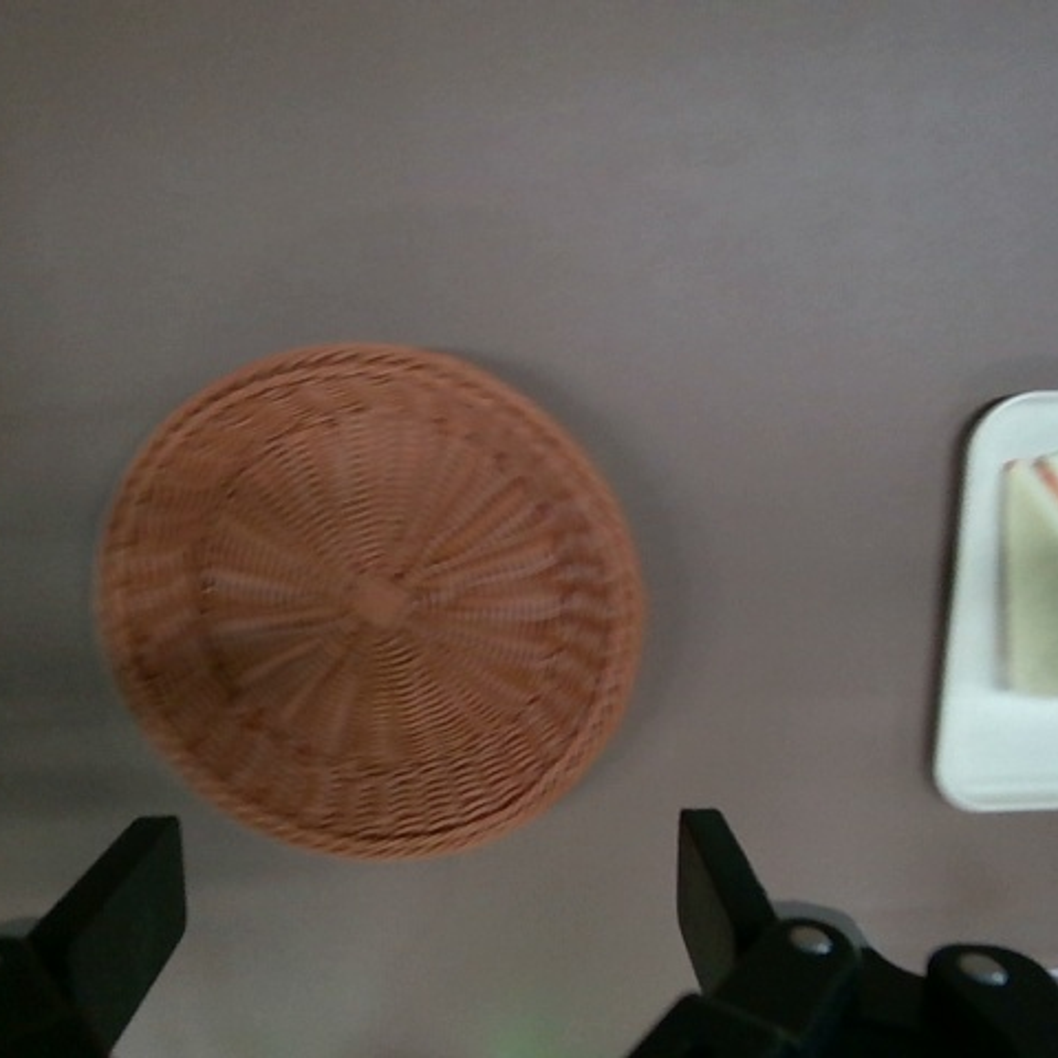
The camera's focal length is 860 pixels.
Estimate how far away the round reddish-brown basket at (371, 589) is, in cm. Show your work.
True span ≈ 29.1 cm
Edges: (98, 601), (642, 601)
Span in the image = 642 - 98 = 544 px
Depth = focal length * true span / span in the image = 860 * 29.1 / 544 = 46.0 cm
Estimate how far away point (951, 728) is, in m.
0.537
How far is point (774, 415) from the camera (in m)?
0.489
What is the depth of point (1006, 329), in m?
0.477
